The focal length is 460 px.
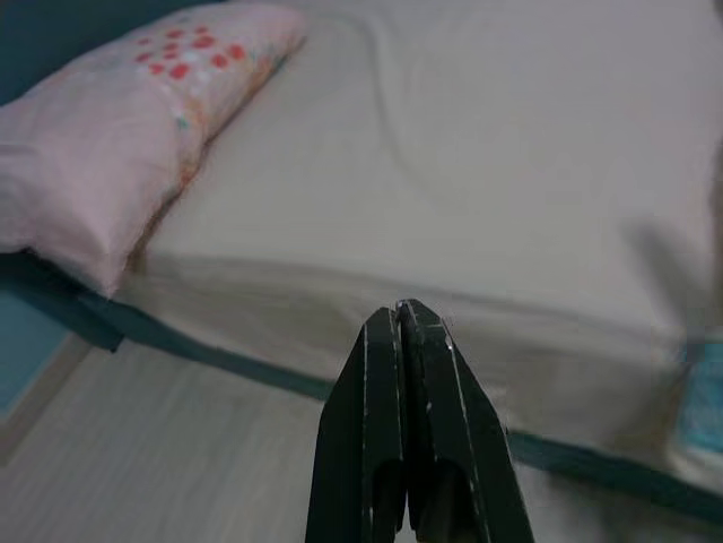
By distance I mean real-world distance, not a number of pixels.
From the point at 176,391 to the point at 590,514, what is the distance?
0.793 m

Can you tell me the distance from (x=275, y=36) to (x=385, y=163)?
42.0 centimetres

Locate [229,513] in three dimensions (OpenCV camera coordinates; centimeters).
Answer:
(-23.6, 42.1, 79.5)

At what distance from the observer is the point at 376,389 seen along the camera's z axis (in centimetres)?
7.5

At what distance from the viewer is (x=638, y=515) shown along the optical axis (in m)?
0.756

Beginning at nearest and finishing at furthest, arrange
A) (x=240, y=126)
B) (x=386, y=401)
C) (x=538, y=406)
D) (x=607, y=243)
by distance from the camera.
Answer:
(x=386, y=401), (x=607, y=243), (x=538, y=406), (x=240, y=126)

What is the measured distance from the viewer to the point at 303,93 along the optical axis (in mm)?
739

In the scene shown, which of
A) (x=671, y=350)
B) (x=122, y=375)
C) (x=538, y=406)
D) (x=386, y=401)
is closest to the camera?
(x=386, y=401)

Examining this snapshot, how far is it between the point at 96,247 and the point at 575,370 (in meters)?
0.559

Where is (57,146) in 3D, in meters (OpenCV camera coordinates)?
(-0.401, -0.160, 0.595)

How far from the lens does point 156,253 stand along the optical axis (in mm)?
622

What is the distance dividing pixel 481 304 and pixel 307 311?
0.221 m

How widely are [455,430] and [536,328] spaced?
37.1cm

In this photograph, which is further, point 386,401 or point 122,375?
point 122,375

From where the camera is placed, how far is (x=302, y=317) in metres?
0.572

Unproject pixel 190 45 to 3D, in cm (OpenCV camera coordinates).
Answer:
(-27.8, -35.4, 72.5)

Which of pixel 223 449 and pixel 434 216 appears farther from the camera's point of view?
pixel 223 449

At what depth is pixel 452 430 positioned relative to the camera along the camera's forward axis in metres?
0.068

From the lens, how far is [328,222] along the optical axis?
54.1cm

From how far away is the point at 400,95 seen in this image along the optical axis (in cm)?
66.6

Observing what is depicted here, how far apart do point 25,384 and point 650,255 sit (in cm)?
113.2

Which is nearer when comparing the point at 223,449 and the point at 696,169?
the point at 696,169

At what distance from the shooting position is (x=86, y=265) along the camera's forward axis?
23.49 inches
